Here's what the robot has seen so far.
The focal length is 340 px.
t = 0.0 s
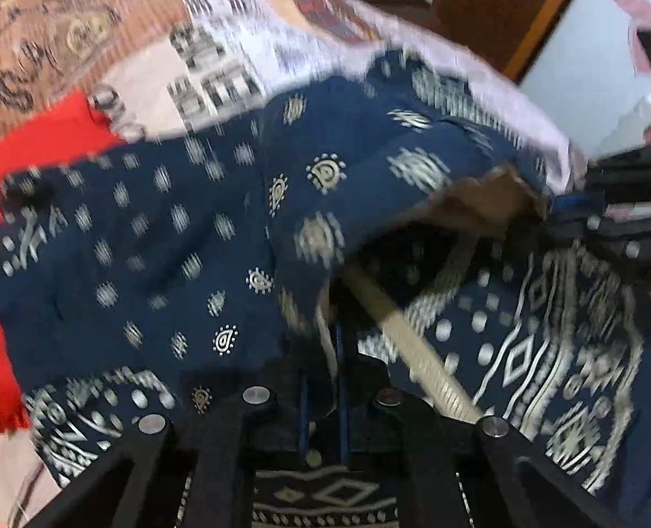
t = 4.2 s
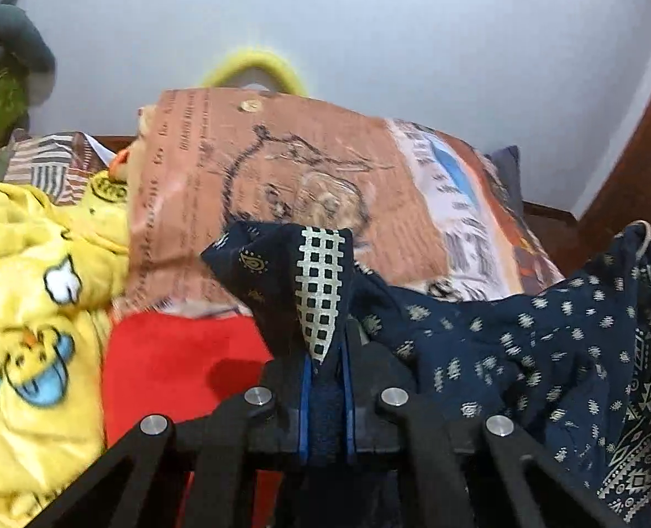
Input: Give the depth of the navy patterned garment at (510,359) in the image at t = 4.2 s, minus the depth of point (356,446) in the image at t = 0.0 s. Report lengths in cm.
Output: 10
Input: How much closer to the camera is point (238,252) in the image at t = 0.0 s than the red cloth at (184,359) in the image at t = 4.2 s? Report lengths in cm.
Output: 7
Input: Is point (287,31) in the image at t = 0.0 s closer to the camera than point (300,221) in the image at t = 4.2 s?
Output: Yes.
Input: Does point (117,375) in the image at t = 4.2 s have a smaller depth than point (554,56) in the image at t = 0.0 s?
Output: Yes.
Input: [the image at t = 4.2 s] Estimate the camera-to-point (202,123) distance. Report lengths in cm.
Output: 40
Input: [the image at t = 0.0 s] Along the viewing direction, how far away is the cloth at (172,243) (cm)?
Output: 18
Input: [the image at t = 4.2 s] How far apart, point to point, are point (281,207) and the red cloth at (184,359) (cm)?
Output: 23
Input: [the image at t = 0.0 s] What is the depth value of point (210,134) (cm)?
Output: 21
